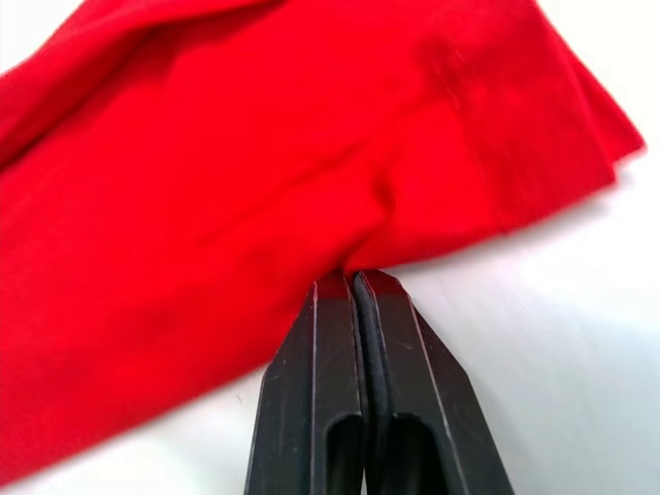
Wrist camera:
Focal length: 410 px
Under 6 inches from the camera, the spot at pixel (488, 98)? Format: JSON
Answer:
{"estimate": true}
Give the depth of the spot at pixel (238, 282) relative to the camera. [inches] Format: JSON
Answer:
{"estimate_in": 4.0}
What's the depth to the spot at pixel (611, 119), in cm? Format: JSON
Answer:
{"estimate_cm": 7.6}
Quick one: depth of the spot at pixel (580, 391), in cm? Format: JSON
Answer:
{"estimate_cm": 8.0}
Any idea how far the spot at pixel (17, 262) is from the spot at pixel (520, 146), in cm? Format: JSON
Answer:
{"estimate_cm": 16.6}
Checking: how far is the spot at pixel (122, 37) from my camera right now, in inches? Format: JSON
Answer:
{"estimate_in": 5.0}
